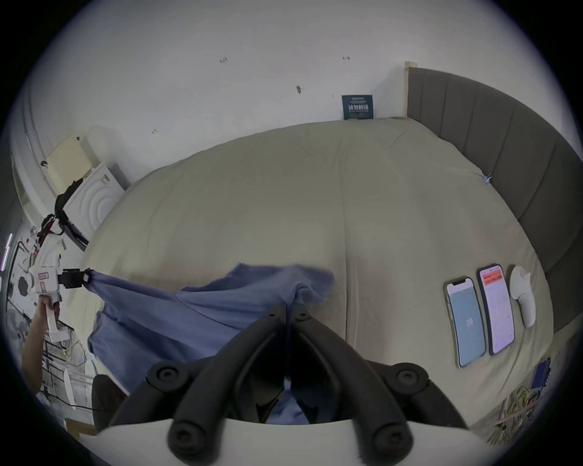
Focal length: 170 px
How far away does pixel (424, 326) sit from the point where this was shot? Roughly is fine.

7 in

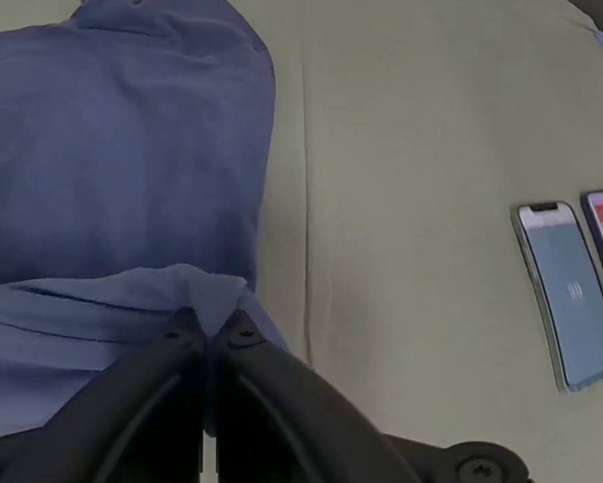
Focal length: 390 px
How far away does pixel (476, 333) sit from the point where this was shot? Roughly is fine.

9 in

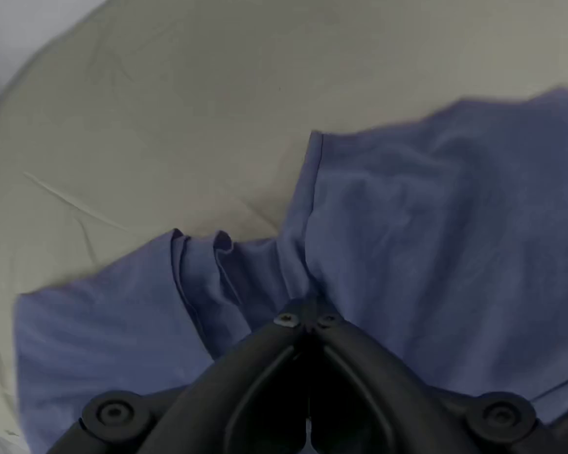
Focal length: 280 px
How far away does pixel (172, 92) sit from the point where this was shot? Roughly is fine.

9 in

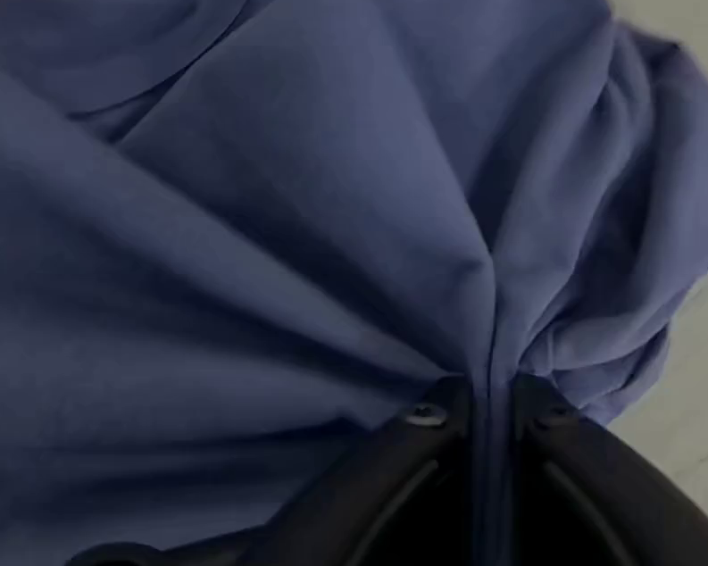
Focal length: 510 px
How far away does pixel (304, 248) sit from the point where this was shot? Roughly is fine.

5 in

